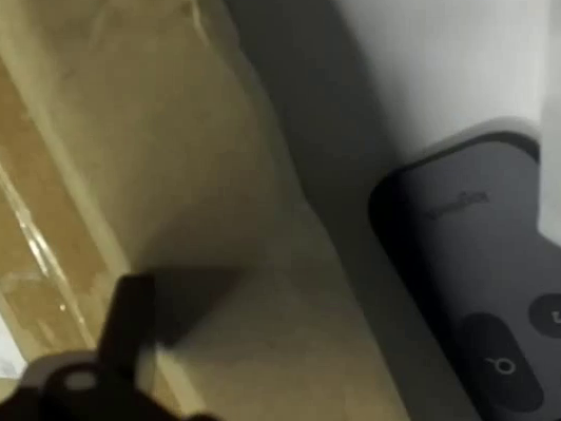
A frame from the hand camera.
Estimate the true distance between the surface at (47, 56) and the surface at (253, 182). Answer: approximately 0.047 m
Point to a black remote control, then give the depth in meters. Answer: (476, 275), 0.205 m
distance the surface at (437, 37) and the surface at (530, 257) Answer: approximately 0.059 m
